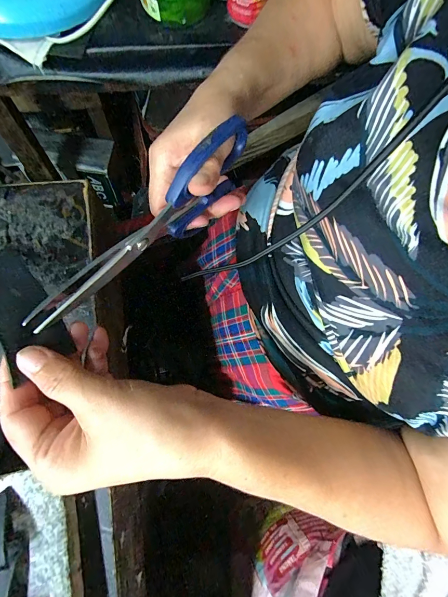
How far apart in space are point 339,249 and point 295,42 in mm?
201

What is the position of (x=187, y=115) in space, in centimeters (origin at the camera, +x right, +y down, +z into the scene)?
(-2.7, -13.3, 21.9)

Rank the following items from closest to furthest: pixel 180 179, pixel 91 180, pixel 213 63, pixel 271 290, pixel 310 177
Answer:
1. pixel 180 179
2. pixel 310 177
3. pixel 271 290
4. pixel 213 63
5. pixel 91 180

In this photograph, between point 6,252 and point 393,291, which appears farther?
point 6,252

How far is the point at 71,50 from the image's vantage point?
41.4cm

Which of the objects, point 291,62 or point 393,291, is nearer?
point 393,291

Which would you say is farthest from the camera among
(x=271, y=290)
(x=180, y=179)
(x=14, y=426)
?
(x=271, y=290)

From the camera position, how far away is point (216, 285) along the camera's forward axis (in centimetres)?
34.3

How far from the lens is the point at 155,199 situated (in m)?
0.23

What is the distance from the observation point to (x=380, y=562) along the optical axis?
0.27m

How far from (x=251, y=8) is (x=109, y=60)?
0.21 meters

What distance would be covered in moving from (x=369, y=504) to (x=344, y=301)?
0.14m

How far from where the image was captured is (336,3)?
0.876ft

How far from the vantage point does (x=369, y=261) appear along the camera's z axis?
208 mm

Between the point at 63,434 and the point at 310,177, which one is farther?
the point at 310,177

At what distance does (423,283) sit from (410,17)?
0.15 meters

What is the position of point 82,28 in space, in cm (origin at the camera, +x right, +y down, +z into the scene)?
(-18.7, -35.8, 39.8)

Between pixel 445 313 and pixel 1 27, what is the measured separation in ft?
1.93

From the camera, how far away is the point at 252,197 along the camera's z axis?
318mm

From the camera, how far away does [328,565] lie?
27.4 cm

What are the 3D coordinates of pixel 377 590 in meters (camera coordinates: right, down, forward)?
(0.133, 0.253, 0.260)

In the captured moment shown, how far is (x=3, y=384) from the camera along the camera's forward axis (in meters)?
0.16

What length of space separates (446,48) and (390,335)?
0.527 ft
